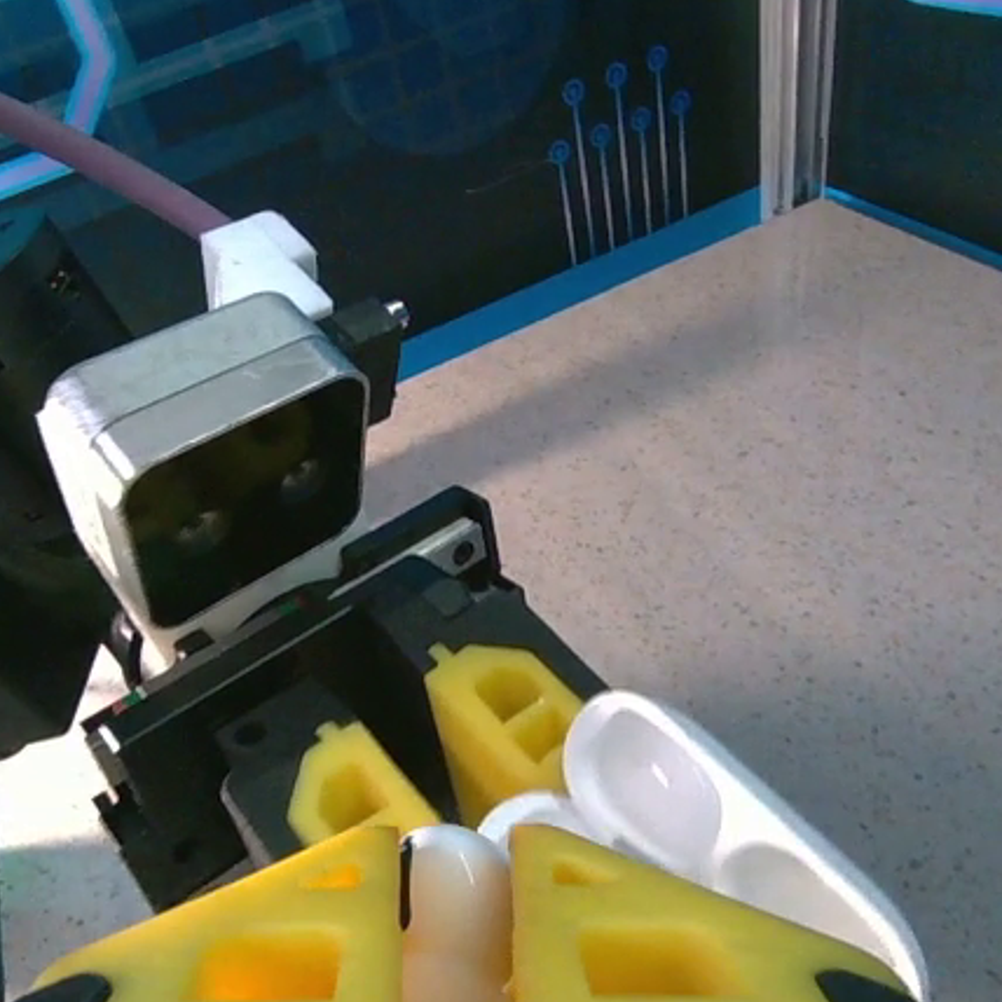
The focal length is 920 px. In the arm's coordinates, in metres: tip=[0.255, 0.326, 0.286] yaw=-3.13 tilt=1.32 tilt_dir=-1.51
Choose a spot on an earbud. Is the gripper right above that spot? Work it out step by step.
Earbud: at (457, 890)
Spot straight below the gripper: (464, 894)
Error right in the picture ~ -0.001 m
Error up in the picture ~ 0.001 m
Picture right, in the arm's axes = (cos(yaw), sin(yaw)) = (cos(-3.13), sin(-3.13)) = (-1.000, -0.012)
Picture up, in the arm's axes = (-sin(yaw), cos(yaw)) = (0.012, -1.000)
Move = error right * picture right + error up * picture up = -0.001 * (-1.000, -0.012) + 0.001 * (0.012, -1.000) = (0.001, -0.001) m
Goal = tip + move = (0.255, 0.326) + (0.001, -0.001) = (0.256, 0.325) m
Distance to move = sqrt(0.001**2 + (-0.001)**2) = 0.001 m
Lined up (within 0.02 m)? 0.001 < 0.02, so yes
